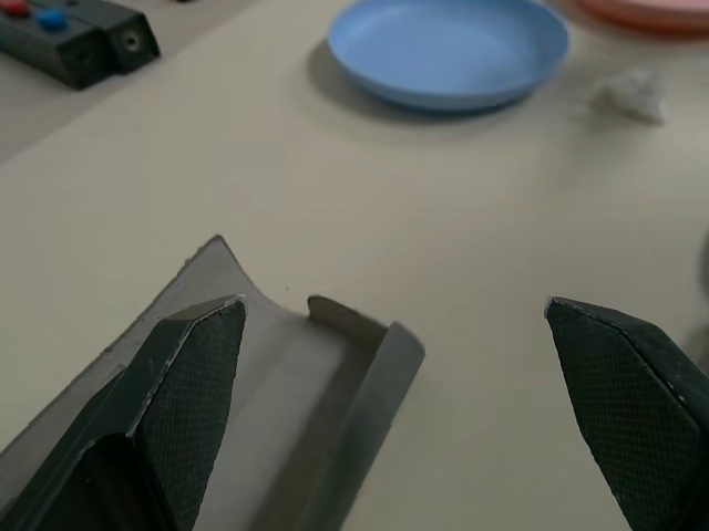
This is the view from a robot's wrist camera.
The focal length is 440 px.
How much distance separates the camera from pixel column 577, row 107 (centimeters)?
31.8 centimetres
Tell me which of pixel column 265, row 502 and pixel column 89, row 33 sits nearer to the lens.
Pixel column 265, row 502
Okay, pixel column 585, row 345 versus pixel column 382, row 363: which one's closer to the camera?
Pixel column 585, row 345
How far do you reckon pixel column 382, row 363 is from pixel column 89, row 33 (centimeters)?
39.5 centimetres
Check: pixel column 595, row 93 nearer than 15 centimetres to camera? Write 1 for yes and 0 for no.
0
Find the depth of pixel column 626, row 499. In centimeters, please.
7.3 centimetres
